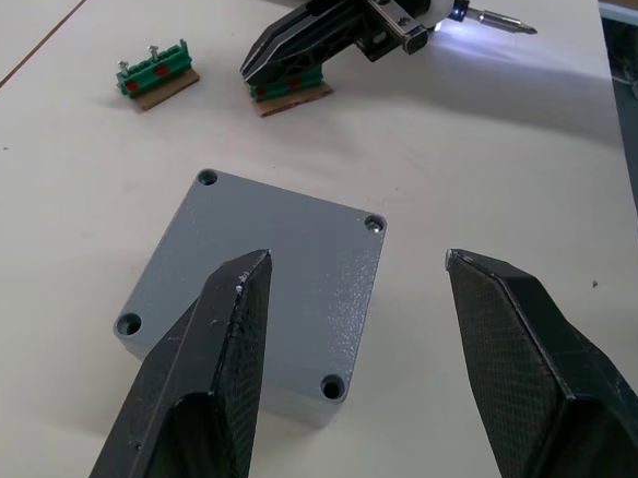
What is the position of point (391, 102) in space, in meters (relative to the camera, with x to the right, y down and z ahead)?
(0.048, -0.090, 0.279)

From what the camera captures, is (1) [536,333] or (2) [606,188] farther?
(2) [606,188]

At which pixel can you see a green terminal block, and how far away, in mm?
[287, 87], 265 mm

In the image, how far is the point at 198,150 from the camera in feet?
0.81

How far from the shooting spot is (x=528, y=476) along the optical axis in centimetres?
6.4

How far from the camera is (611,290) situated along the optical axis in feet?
0.72

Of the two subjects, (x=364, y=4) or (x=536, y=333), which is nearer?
(x=536, y=333)

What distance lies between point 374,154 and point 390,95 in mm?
55

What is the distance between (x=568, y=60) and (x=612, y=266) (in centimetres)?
18.3

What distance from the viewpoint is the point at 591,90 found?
0.31m

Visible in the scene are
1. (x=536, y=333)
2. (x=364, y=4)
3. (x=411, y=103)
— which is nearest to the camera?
(x=536, y=333)

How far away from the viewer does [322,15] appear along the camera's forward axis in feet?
0.75

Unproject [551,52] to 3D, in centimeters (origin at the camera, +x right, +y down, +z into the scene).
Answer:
(18.0, -14.4, 32.7)

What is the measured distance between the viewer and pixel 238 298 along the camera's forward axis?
0.07 m

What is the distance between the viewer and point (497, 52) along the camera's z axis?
320 mm

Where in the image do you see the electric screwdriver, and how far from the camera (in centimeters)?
[483, 16], 31.3 centimeters

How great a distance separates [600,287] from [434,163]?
4.34 inches

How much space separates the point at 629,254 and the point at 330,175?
0.17 m

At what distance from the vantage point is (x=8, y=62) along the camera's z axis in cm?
27.3
